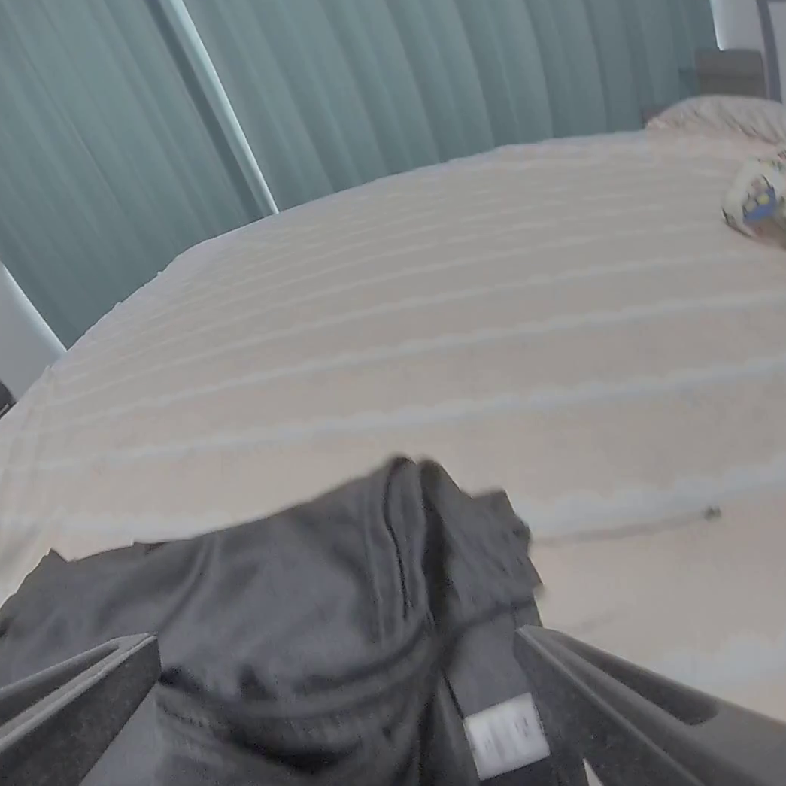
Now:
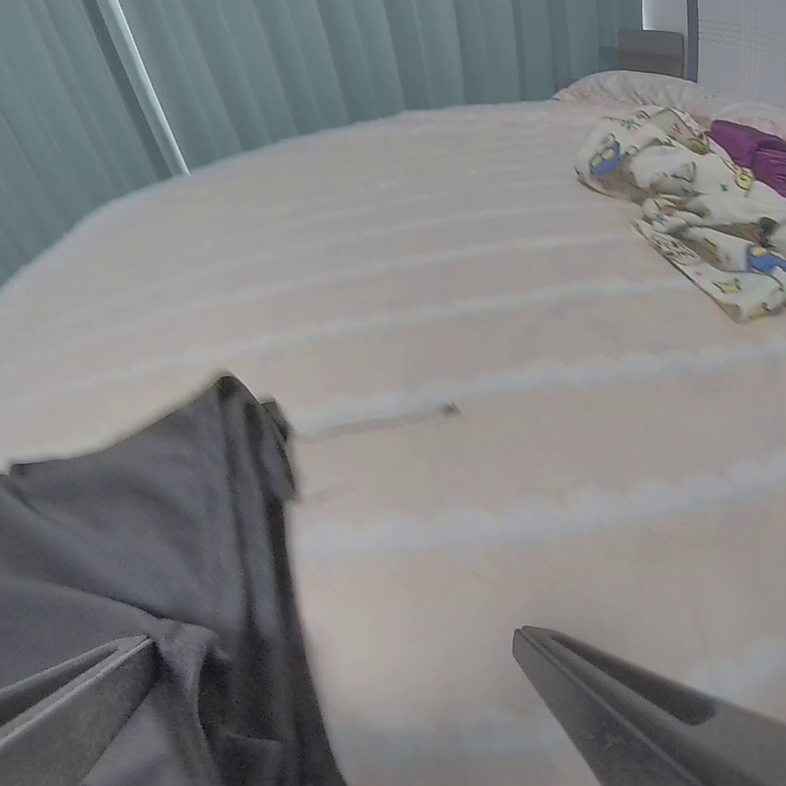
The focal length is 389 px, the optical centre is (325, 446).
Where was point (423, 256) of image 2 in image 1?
[611, 311]
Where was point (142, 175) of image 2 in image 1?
[229, 210]
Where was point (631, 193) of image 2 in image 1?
[783, 240]
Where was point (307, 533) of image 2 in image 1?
hidden
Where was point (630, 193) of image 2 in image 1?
[782, 240]
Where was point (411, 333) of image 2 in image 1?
[637, 410]
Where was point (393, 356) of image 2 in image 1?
[626, 439]
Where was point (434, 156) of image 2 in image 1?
[562, 193]
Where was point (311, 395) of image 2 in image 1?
[542, 486]
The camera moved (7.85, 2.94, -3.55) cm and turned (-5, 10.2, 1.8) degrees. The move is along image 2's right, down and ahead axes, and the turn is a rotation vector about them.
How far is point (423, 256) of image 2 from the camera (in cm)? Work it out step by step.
Match in image 1: (611, 311)
Lens distortion: too large to triangulate
Depth ≈ 28.9 cm
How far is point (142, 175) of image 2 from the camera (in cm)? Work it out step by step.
Match in image 1: (229, 210)
Lens distortion: too large to triangulate
Depth ≈ 124.3 cm
